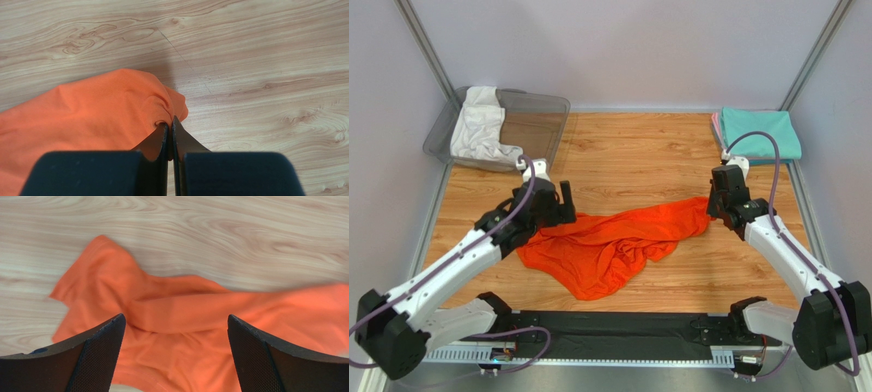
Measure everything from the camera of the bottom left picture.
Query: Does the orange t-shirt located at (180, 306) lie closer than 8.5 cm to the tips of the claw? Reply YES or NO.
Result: NO
